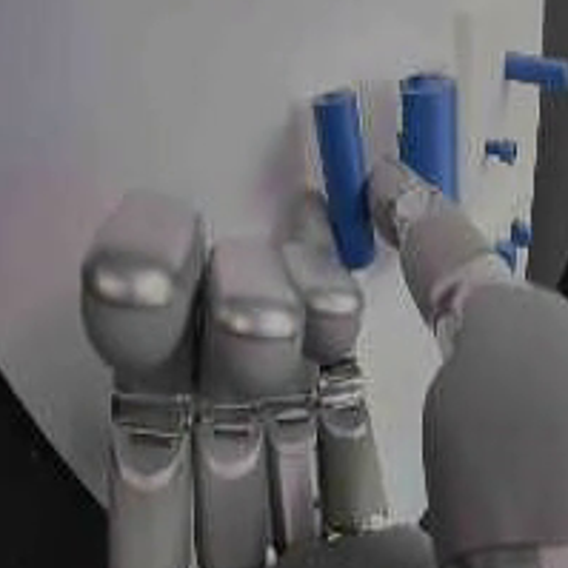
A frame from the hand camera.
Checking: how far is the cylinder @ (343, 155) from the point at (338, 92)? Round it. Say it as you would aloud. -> Two centimetres.
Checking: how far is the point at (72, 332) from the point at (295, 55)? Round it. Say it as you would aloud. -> Ten centimetres.
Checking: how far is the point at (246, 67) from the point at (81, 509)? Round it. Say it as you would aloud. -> Thirteen centimetres.
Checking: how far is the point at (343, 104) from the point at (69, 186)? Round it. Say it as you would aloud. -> Eight centimetres.
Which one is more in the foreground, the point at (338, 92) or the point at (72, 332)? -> The point at (72, 332).
